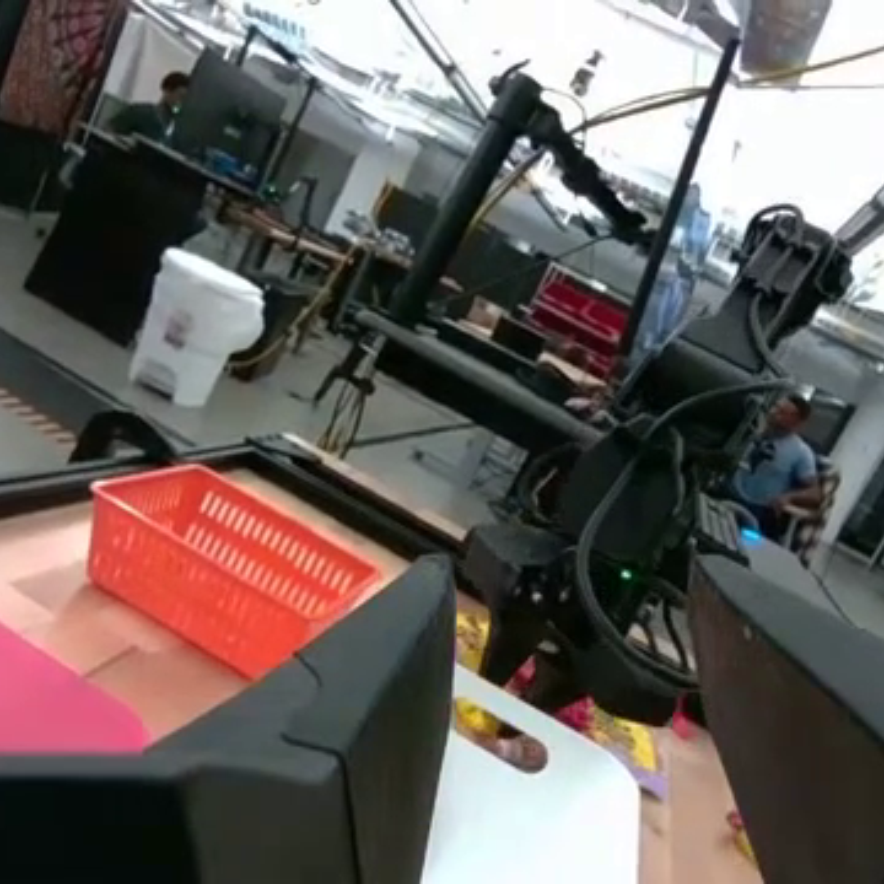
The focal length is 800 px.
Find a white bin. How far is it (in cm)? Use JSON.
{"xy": [205, 315], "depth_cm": 359.9}
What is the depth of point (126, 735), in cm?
27.1
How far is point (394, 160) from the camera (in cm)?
478.0
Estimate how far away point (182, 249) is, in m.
3.89
